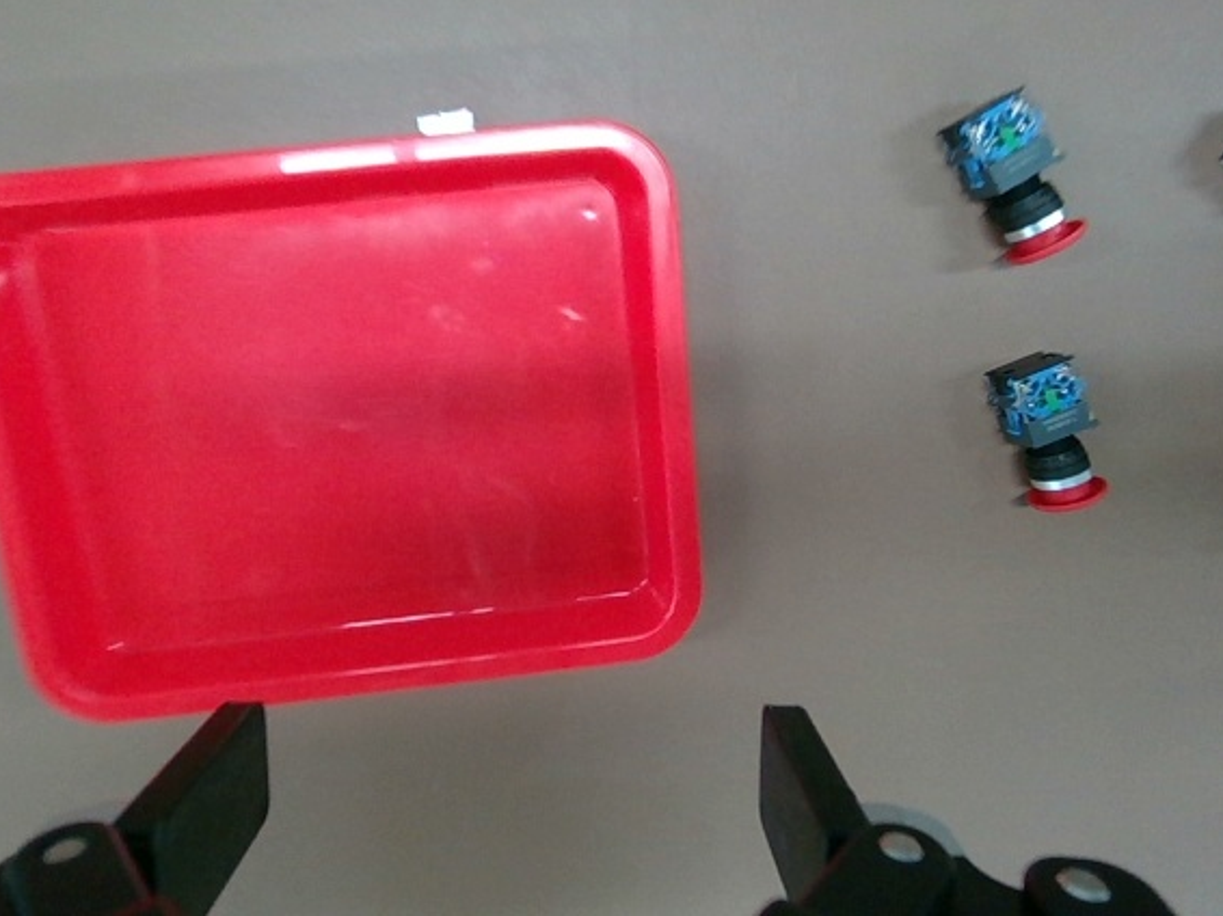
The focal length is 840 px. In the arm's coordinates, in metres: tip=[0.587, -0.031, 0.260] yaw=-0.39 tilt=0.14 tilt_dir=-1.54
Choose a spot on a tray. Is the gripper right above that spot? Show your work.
Tray: pixel (1, 530)
Where the gripper would land: (516, 413)
Offset right in the picture ≈ -0.243 m
Offset up in the picture ≈ -0.042 m
Picture right, in the arm's axes = (cos(yaw), sin(yaw)) = (cos(-0.39), sin(-0.39)) = (0.925, -0.380)
Picture up, in the arm's axes = (-sin(yaw), cos(yaw)) = (0.380, 0.925)
Move = offset right × picture right + offset up × picture up = -0.243 × (0.925, -0.380) + (-0.042) × (0.380, 0.925) = (-0.241, 0.053) m
New position = tip + move = (0.587, -0.031) + (-0.241, 0.053) = (0.346, 0.022) m
Distance to move = √((-0.241)² + 0.053²) = 0.247 m
Lined up (within 0.02 m)? 0.247 ≥ 0.02, so no
